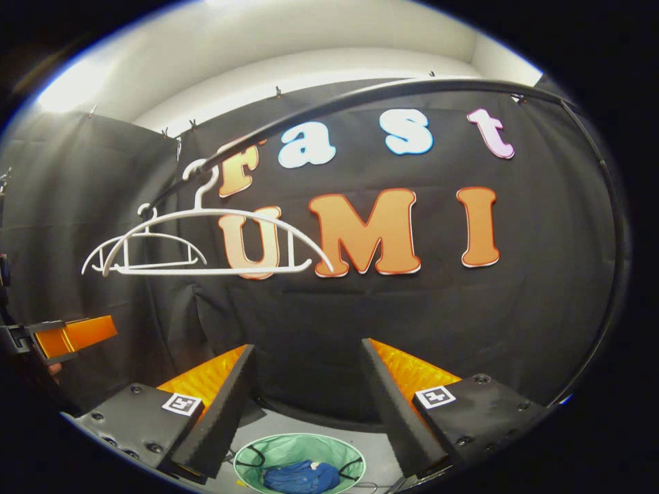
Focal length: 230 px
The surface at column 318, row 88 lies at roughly 76.7 centimeters from the camera.
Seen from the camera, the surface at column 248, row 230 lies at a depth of 82.0 centimeters.
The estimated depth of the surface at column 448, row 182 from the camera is 63.2 centimeters.
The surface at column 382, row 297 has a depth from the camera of 69.6 centimeters.
